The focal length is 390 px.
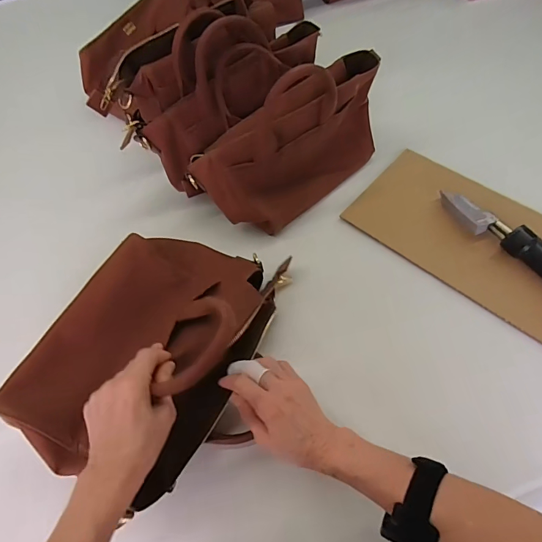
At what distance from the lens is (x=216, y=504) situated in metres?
0.444

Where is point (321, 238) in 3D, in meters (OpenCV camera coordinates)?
(0.073, -0.047, 0.563)

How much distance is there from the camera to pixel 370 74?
0.556 metres

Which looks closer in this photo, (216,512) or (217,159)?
(216,512)

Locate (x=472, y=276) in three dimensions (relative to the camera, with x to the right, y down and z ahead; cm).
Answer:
(28.8, 0.7, 56.0)

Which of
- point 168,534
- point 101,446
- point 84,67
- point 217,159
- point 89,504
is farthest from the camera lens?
point 84,67

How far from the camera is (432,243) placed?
58.7 cm

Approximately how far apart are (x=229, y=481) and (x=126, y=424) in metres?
0.195

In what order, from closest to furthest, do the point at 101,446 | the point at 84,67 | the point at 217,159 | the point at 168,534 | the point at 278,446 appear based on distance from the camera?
the point at 101,446 < the point at 278,446 < the point at 168,534 < the point at 217,159 < the point at 84,67

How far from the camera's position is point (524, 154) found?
2.188 ft

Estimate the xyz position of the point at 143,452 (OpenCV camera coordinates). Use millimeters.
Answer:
(-104, 148, 319)

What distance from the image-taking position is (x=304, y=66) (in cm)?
46.9

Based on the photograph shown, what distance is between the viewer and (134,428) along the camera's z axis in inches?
12.54

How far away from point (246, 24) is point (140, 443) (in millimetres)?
536

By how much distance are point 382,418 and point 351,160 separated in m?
0.391

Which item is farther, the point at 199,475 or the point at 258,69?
the point at 258,69

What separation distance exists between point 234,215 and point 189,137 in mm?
133

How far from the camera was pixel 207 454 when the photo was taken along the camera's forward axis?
461 millimetres

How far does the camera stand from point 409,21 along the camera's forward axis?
92.9 centimetres

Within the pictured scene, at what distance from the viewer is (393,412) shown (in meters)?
0.471

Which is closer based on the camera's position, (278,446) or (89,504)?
(89,504)

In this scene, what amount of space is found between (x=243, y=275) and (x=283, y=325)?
3.48 inches

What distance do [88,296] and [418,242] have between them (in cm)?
45.8
